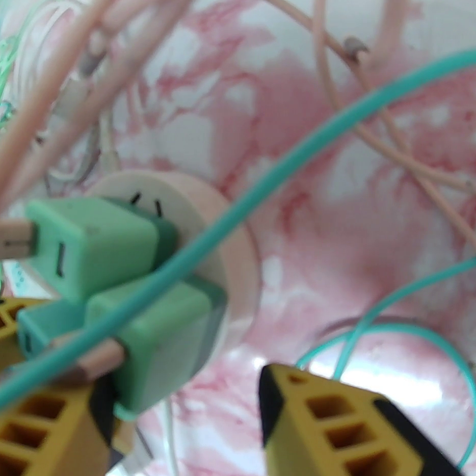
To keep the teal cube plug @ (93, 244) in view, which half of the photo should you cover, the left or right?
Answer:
Right.
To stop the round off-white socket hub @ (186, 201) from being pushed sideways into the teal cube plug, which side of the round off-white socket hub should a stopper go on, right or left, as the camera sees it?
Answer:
Left.
